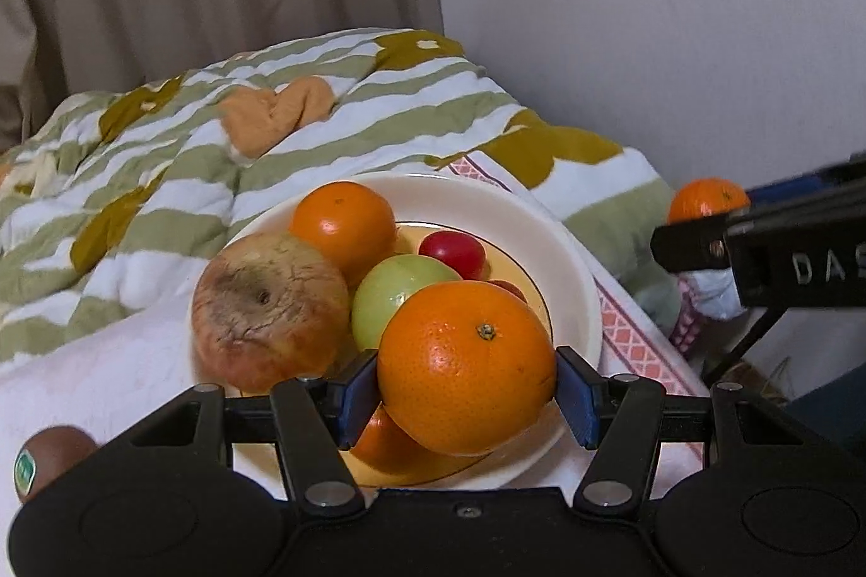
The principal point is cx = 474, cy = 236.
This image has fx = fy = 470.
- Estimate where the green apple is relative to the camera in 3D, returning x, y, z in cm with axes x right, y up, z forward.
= (-3.1, -1.2, 19.1)
